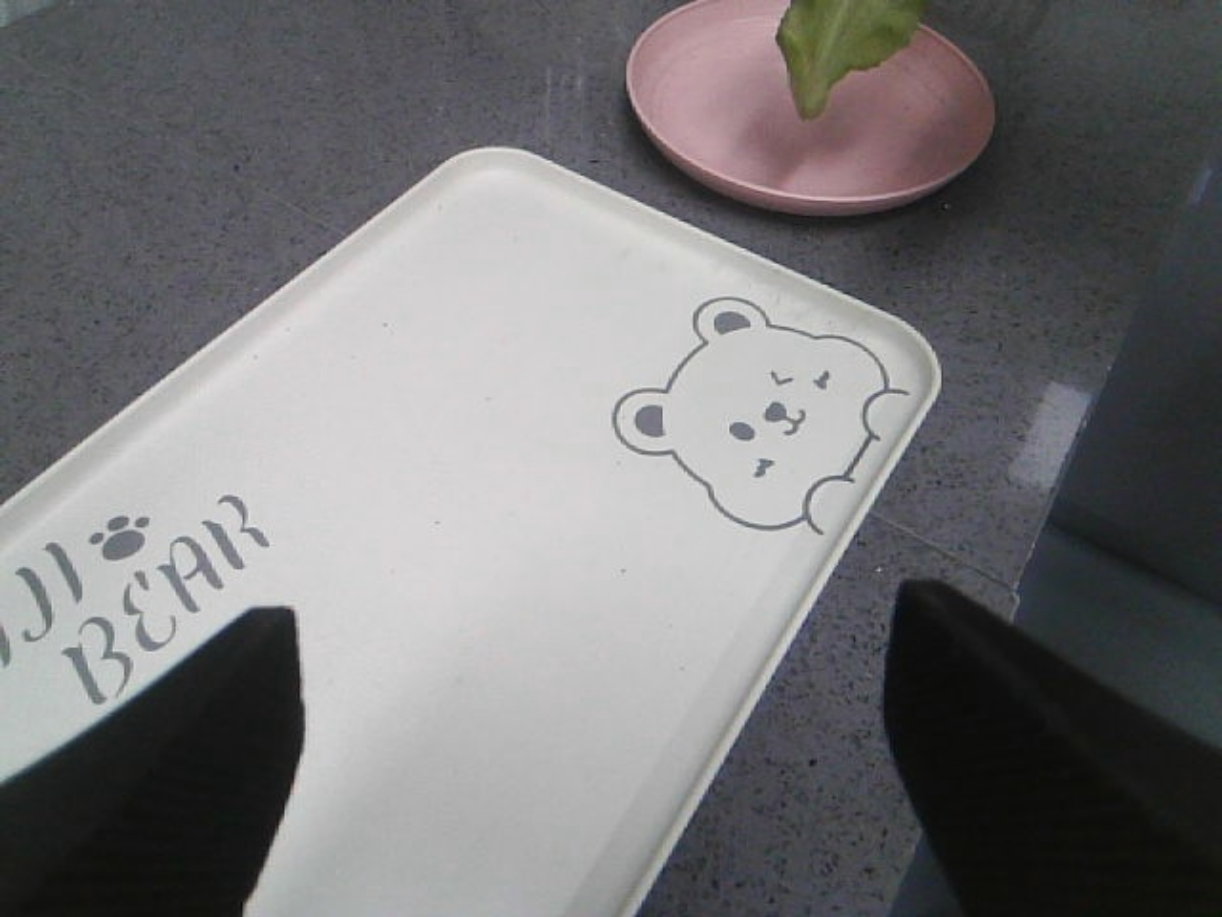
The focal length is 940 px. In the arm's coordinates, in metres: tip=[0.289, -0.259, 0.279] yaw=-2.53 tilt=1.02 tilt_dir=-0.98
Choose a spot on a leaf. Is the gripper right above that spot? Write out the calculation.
Leaf: pixel (842, 41)
Going straight down, the gripper lands: below the image
Error right in the image ≈ 0.120 m
Error up in the image ≈ 0.338 m
Image right, in the arm's axes = (cos(yaw), sin(yaw)) = (cos(-2.53), sin(-2.53)) = (-0.819, -0.574)
Image up, in the arm's axes = (-sin(yaw), cos(yaw)) = (0.574, -0.819)
Move = error right × image right + error up × image up = 0.120 × (-0.819, -0.574) + 0.338 × (0.574, -0.819) = (0.096, -0.346) m
Goal = tip + move = (0.289, -0.259) + (0.096, -0.346) = (0.385, -0.605) m
Distance to move = √(0.096² + (-0.346)²) = 0.359 m
Lined up (within 0.02 m)? 0.359 ≥ 0.02, so no
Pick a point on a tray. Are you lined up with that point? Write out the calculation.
Tray: pixel (480, 480)
Going straight down, the gripper lands: below the image
Error right in the image ≈ -0.032 m
Error up in the image ≈ 0.159 m
Image right, in the arm's axes = (cos(yaw), sin(yaw)) = (cos(-2.53), sin(-2.53)) = (-0.819, -0.574)
Image up, in the arm's axes = (-sin(yaw), cos(yaw)) = (0.574, -0.819)
Move = error right × image right + error up × image up = -0.032 × (-0.819, -0.574) + 0.159 × (0.574, -0.819) = (0.117, -0.112) m
Goal = tip + move = (0.289, -0.259) + (0.117, -0.112) = (0.406, -0.371) m
Distance to move = √(0.117² + (-0.112)²) = 0.162 m
Lined up (within 0.02 m)? 0.162 ≥ 0.02, so no
